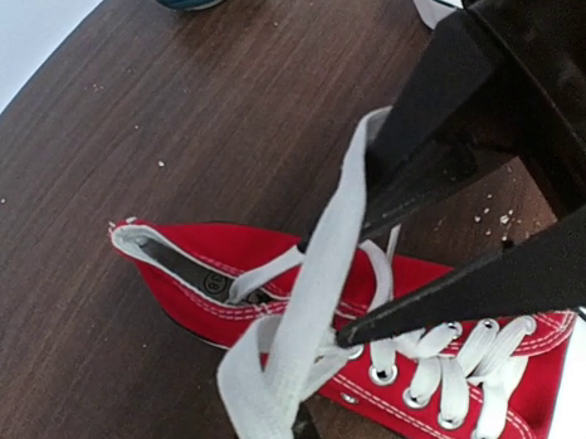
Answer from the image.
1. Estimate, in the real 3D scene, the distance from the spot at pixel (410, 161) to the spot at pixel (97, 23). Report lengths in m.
0.489 metres
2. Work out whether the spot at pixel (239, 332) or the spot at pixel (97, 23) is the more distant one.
the spot at pixel (97, 23)
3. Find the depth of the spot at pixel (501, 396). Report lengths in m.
0.135 metres
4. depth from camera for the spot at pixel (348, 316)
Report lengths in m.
0.168 metres
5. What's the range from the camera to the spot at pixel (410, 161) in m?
0.098 metres
